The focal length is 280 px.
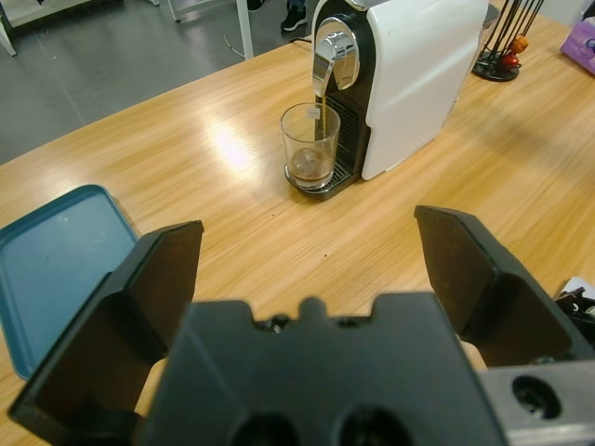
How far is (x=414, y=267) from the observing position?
1.138 feet

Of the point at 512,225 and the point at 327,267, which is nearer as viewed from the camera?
the point at 327,267

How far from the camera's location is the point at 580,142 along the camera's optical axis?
1.515ft

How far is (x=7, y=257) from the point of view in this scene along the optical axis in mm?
359

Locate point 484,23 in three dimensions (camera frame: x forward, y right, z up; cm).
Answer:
(33.2, 22.4, 26.9)

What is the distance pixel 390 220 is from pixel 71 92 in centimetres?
256.3

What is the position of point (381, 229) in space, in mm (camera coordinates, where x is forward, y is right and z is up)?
(376, 106, 15)

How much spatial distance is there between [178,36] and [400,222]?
281.1 cm

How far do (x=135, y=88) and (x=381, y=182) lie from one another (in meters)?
2.20

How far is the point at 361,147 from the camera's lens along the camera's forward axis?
359 mm

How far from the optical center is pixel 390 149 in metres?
0.39

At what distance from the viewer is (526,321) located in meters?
0.07

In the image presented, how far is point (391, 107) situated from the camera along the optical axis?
31.9 centimetres

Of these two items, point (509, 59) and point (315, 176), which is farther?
point (509, 59)

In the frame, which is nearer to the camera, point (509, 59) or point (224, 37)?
point (509, 59)

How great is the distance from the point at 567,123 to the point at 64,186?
86.2 centimetres

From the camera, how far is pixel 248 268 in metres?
0.35

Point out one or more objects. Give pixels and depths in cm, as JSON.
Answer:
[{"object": "coffee", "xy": [310, 169], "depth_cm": 35.2}]
